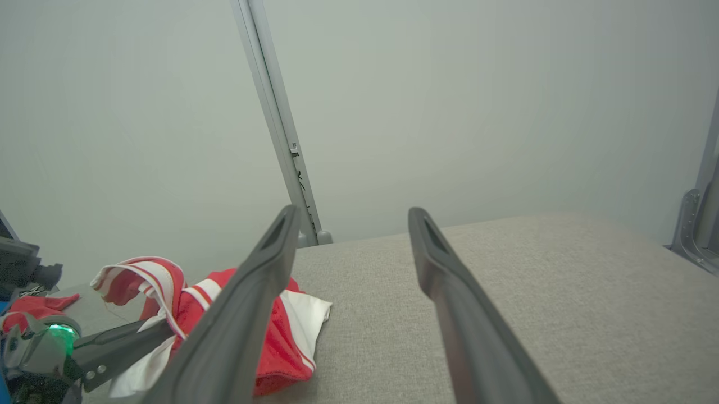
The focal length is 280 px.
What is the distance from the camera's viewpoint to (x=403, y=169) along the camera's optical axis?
0.72 meters

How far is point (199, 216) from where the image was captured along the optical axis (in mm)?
795

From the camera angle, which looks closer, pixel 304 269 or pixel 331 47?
pixel 304 269

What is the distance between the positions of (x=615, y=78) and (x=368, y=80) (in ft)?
1.87

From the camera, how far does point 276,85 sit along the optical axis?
0.66 metres

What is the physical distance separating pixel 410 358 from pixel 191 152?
73.8cm

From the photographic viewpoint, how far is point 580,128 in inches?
25.71

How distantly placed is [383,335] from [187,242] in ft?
2.56

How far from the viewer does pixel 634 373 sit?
0.19 metres

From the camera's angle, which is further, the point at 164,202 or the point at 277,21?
the point at 164,202

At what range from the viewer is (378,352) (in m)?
0.25

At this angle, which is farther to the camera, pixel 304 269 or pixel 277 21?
pixel 277 21

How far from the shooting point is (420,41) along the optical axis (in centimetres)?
60.8

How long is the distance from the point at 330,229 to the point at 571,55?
0.72m

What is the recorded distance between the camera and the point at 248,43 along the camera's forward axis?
0.63 meters

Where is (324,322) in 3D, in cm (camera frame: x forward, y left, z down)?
(29.6, 3.6, 13.4)

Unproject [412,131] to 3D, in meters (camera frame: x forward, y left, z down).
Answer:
(0.680, -0.134, -0.170)

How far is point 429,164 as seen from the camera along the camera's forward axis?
2.326 ft

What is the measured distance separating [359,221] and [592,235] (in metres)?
0.52

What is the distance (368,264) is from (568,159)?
2.048ft

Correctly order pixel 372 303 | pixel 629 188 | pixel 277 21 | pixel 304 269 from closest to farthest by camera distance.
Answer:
1. pixel 372 303
2. pixel 304 269
3. pixel 277 21
4. pixel 629 188

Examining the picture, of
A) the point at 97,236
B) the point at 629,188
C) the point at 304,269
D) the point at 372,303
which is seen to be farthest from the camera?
the point at 97,236

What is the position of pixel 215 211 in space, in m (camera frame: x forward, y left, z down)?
(0.787, 0.409, 0.036)
